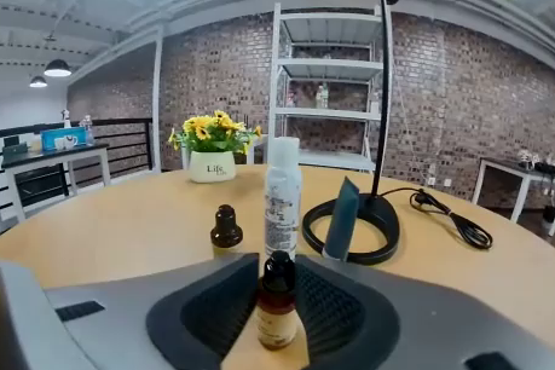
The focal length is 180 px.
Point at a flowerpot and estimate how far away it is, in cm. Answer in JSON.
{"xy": [212, 172], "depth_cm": 45.6}
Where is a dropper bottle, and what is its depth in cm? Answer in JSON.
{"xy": [278, 312], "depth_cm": 10.1}
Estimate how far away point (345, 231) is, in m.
0.14
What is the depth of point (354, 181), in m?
0.52
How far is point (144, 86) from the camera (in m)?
2.83
